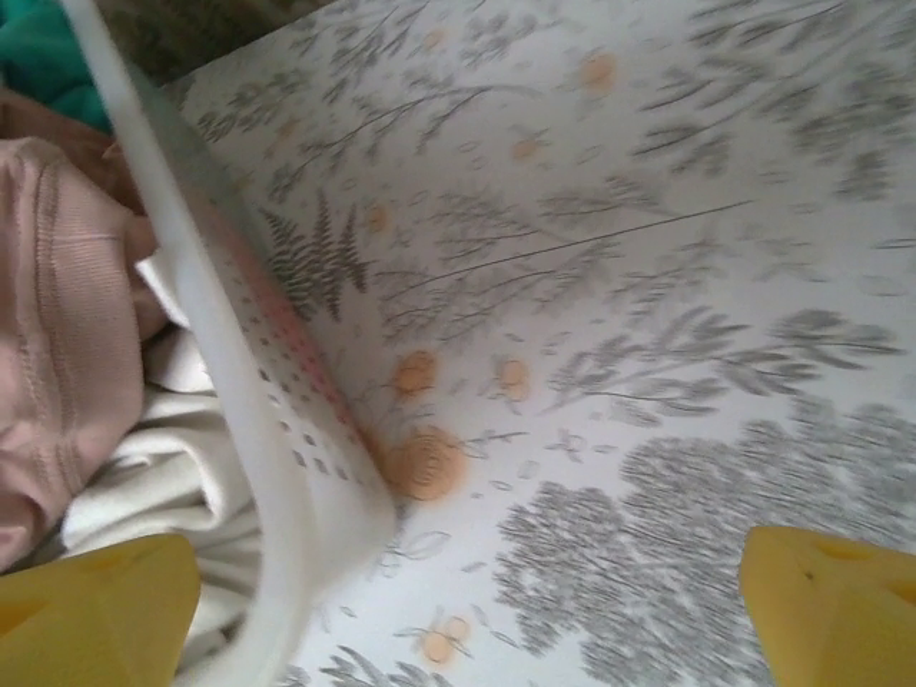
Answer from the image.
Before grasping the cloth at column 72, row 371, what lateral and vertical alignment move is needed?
10.3 cm left, 0.4 cm up
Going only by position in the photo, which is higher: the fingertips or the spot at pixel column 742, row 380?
the spot at pixel column 742, row 380
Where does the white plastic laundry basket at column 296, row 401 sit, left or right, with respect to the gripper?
left
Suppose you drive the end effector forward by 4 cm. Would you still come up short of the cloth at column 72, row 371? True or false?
true
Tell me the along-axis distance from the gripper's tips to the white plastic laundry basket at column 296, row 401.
9.0 cm
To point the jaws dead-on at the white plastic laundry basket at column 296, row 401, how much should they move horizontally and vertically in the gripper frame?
5.5 cm left, 2.4 cm down
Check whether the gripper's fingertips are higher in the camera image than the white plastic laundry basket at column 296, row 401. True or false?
false
